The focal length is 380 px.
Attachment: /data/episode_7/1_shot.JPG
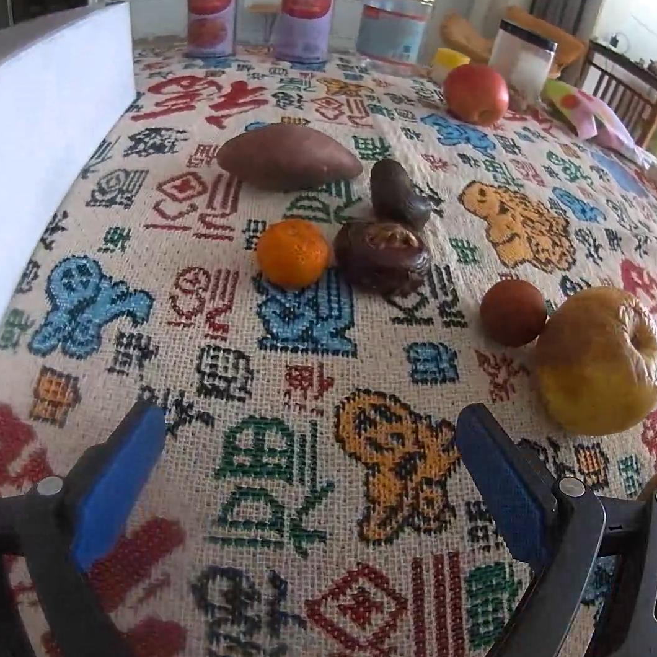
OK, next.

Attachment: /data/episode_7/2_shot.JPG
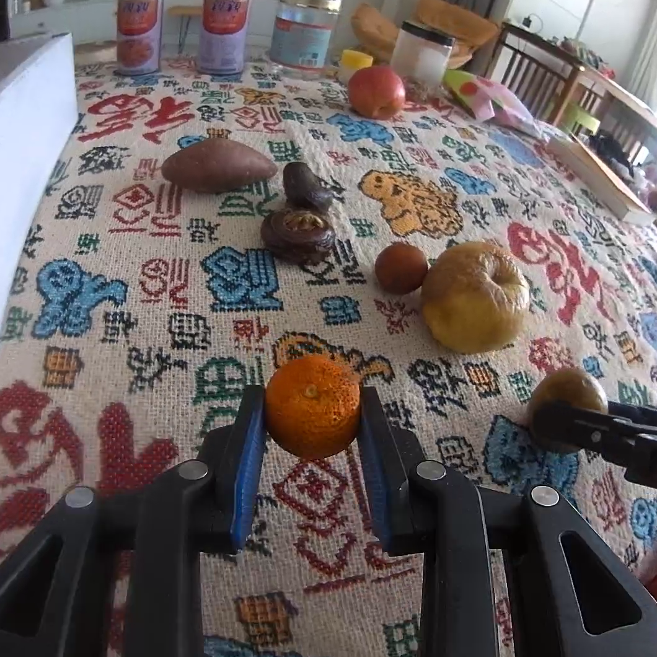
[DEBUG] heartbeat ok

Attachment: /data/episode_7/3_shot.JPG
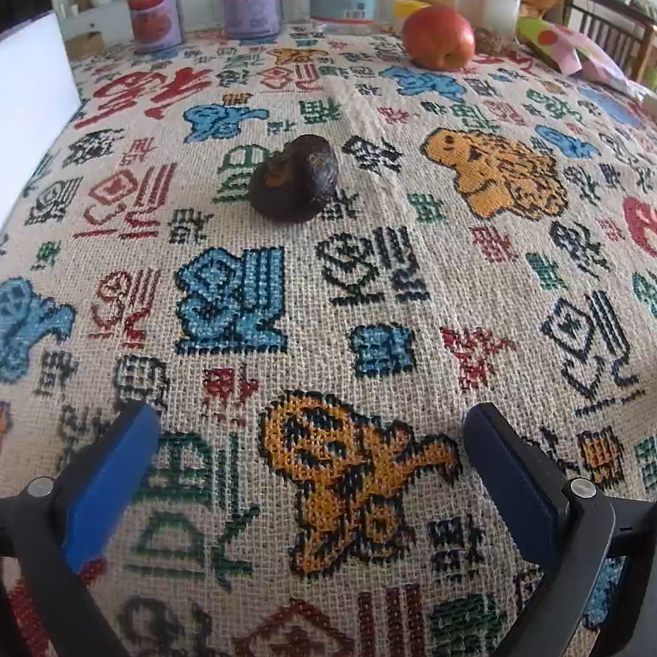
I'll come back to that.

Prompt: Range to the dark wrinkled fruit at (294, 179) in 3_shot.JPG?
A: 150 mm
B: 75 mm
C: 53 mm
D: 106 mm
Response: A: 150 mm

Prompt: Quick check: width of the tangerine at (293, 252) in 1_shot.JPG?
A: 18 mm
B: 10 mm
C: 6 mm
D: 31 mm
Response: D: 31 mm

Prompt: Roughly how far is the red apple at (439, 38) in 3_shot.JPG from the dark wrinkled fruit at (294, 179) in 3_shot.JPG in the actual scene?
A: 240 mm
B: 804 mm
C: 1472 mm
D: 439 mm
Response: A: 240 mm

